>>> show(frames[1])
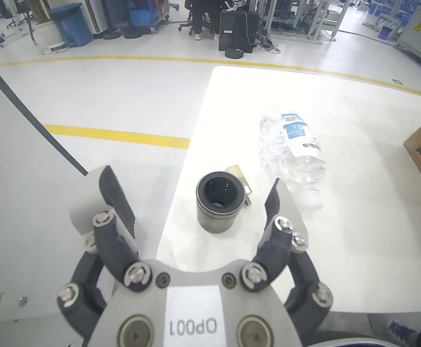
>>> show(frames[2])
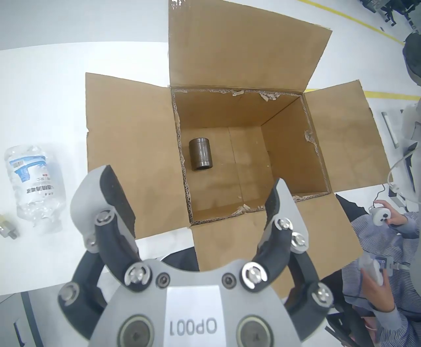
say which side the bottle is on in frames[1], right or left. Right.
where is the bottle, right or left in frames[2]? Left.
